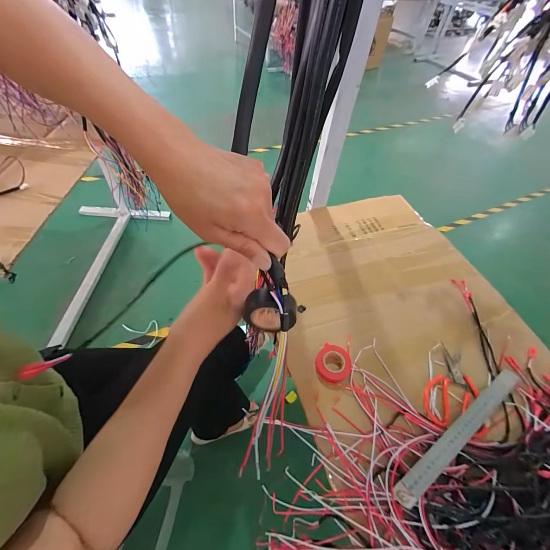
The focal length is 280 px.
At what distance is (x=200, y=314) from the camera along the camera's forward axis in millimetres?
283

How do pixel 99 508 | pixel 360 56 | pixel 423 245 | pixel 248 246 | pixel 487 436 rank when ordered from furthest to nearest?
pixel 423 245, pixel 360 56, pixel 487 436, pixel 99 508, pixel 248 246

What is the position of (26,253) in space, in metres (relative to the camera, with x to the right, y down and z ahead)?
(-1.097, -0.095, 1.216)

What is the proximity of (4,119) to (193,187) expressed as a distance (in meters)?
1.11

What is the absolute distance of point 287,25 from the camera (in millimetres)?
2054

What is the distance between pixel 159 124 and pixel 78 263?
130.6 cm

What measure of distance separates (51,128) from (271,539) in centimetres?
121.2

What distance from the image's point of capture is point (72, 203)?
4.776ft

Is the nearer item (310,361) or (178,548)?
(310,361)

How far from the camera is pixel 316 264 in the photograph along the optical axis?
0.61 meters

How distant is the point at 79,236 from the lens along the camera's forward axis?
136.0 centimetres

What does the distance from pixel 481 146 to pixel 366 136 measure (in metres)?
0.88

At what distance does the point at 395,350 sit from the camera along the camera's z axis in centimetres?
51.2

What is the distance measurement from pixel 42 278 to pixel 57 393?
3.668 ft

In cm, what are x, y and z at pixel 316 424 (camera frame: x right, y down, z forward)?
(6.4, 22.6, 41.8)

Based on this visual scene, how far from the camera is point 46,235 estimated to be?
1320 mm

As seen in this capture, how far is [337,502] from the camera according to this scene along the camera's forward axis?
365 mm

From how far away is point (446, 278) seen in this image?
603mm

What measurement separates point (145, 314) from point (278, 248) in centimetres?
114.1

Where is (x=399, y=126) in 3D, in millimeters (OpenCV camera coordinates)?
(1024, -1227, 2273)

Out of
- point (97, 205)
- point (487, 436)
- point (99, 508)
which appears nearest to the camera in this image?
point (99, 508)

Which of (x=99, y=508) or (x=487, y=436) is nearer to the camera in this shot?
(x=99, y=508)

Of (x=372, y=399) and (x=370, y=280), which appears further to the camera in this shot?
(x=370, y=280)
